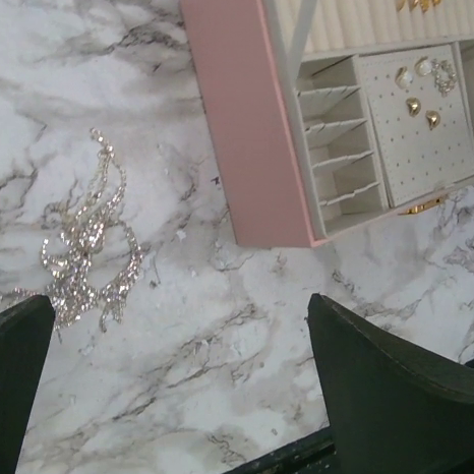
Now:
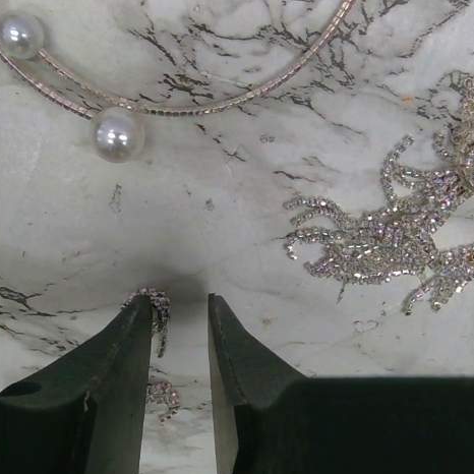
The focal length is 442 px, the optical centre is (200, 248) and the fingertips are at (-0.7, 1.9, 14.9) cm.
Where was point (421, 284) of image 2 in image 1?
[102, 311]
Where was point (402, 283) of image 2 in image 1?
[91, 315]
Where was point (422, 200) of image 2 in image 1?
[70, 268]
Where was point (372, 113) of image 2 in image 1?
[19, 237]
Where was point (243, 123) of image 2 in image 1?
out of view
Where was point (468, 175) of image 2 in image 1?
[85, 246]
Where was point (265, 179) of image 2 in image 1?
out of view
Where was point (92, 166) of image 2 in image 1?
out of view
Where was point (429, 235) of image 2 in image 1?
[85, 284]
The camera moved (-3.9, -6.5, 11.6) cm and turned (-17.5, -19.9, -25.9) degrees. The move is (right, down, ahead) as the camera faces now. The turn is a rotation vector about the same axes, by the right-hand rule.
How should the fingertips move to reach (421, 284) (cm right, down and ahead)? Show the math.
Match in image 1: (102, 311)
Lens distortion: small
Corrected for the turn = (102, 311) rotated by (17.5, 19.9, 25.9) degrees = (266, 164)
Disparity in x = 266 - 421 = -155 px
Pixels from centre = 266 - 200 = 66 px
Depth = (focal length × move right - pixels from centre × move ahead) / disparity = (442 × (-3.9) - 66 × 11.6) / (-155) = (-1723.8 - 765.6) / (-155) = -2489.4 / (-155) = 16.1 cm
Right of the camera = (x - centre x) × depth / focal length = (421 - 200) × 16.1 / 442 = 8.1 cm
Down from the camera = (y - centre y) × depth / focal length = (284 - 248) × 16.1 / 442 = 1.3 cm
Offset = (right, down, depth) - fingertips = (8.1, 1.3, 16.1) - (-0.7, 1.9, 14.9) = (8.8, -0.6, 1.2) cm
Is that point where the fingertips would close? no
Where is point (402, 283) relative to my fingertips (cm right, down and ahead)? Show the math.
Match in image 1: (91, 315)
Lens distortion: small
Corrected for the turn = (91, 315) rotated by (17.5, 19.9, 25.9) degrees = (255, 163)
Disparity in x = 255 - 402 = -147 px
Pixels from centre = 255 - 200 = 55 px
Depth = (focal length × move right - pixels from centre × move ahead) / disparity = (442 × (-3.9) - 55 × 11.6) / (-147) = (-1723.8 - 638) / (-147) = -2361.8 / (-147) = 16.1 cm
Right of the camera = (x - centre x) × depth / focal length = (402 - 200) × 16.1 / 442 = 7.4 cm
Down from the camera = (y - centre y) × depth / focal length = (283 - 248) × 16.1 / 442 = 1.3 cm
Offset = (right, down, depth) - fingertips = (7.4, 1.3, 16.1) - (-0.7, 1.9, 14.9) = (8.1, -0.6, 1.2) cm
Is that point where the fingertips would close? no
